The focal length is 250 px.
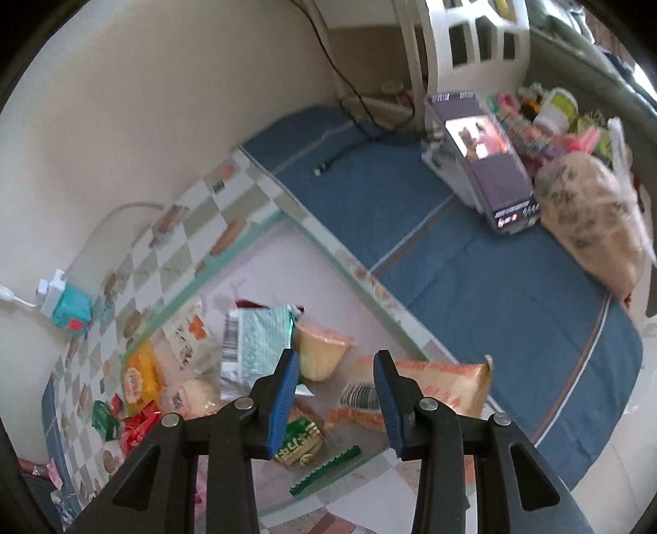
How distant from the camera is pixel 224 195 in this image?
0.346 m

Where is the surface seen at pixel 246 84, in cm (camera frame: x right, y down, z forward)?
(-16.2, -38.4, 33.4)

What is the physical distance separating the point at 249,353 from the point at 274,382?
8.2 cm

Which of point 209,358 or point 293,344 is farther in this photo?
point 209,358

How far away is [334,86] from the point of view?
42.7cm

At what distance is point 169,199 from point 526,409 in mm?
613

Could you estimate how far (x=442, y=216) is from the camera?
234 millimetres

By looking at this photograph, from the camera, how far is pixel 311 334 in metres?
0.169

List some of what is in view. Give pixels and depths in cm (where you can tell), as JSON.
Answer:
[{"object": "phone", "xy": [485, 164], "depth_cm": 19.3}, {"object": "tray", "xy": [312, 230]}, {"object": "blue cloth", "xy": [472, 288], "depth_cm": 19.7}]

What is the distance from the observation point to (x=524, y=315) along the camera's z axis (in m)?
0.173

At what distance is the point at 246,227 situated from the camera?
0.973 ft

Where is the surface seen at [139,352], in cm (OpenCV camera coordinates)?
(-21.7, 7.0, 21.6)

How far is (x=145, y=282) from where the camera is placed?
12.64 inches

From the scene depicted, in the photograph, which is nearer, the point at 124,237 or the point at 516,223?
the point at 516,223

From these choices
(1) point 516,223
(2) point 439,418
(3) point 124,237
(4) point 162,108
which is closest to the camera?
(2) point 439,418

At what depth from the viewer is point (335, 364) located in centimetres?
17.7

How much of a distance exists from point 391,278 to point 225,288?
177 mm

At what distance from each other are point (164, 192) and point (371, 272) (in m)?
0.434
